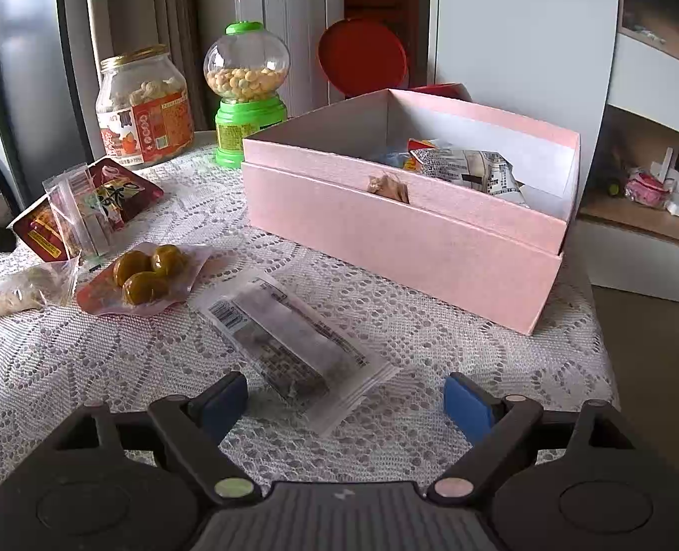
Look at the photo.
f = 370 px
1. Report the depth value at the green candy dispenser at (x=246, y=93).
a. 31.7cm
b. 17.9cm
a
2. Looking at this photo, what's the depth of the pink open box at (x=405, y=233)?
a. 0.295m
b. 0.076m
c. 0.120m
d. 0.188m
d
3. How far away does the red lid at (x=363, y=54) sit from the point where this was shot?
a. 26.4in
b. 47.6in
a
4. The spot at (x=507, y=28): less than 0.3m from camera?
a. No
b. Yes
a
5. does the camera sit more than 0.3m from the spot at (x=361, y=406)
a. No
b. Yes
a
